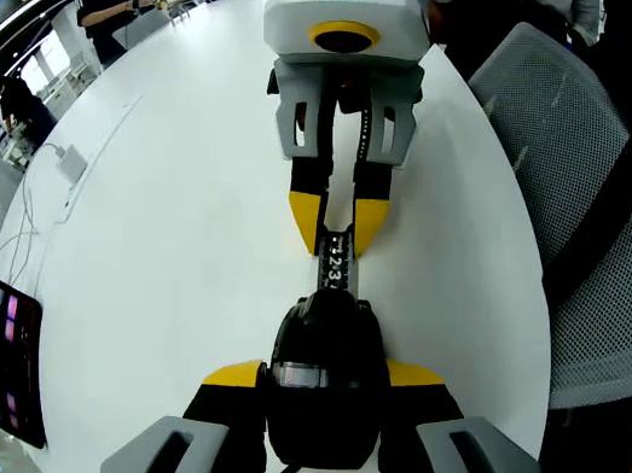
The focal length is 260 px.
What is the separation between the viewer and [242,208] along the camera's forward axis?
0.220 metres

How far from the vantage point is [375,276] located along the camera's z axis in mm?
186

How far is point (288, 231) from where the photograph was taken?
206 millimetres

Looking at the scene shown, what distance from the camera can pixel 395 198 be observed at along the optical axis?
0.214 m

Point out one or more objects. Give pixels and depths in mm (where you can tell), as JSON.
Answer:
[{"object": "mesh office chair", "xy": [592, 232]}, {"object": "black tape measure case", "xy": [323, 379], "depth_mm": 77}]

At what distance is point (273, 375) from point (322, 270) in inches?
3.97

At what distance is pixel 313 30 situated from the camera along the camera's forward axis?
0.073m

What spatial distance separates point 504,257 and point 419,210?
9.1cm

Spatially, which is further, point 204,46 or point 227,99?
point 204,46

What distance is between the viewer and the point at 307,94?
0.441 feet

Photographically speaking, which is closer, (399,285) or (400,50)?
(400,50)

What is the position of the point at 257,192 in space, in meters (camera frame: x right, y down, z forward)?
(-0.053, -0.040, 0.226)

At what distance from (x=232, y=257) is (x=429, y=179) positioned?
7.46 inches

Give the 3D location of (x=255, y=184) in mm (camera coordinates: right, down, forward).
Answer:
(-56, -49, 230)

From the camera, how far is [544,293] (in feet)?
0.535

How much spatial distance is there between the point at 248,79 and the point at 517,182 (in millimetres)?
397

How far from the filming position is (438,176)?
0.222 meters

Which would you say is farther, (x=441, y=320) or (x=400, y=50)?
(x=441, y=320)
